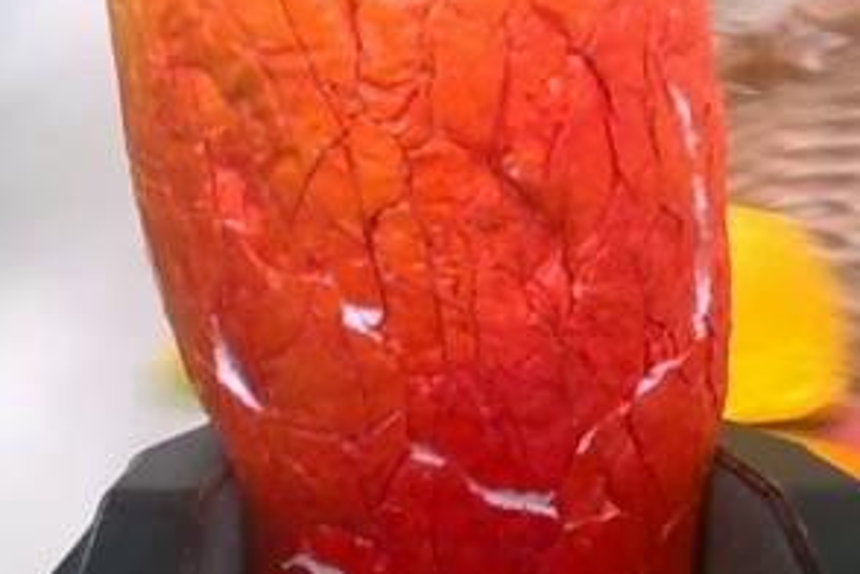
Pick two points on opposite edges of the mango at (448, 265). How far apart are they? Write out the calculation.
Actual size: about 3.8 cm
Opposite edges: (161, 295), (723, 238)
Size in the image = sqrt((723 - 161)^2 + (295 - 238)^2) = 565 px
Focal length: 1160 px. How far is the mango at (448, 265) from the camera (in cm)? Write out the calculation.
Depth = focal length * actual size / size in the image = 1160 * 3.8 / 565 = 7.8 cm
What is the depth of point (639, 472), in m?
0.077
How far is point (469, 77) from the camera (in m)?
0.070
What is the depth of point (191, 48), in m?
0.072
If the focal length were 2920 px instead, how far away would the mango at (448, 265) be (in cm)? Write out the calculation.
Depth = focal length * actual size / size in the image = 2920 * 3.8 / 565 = 19.6 cm
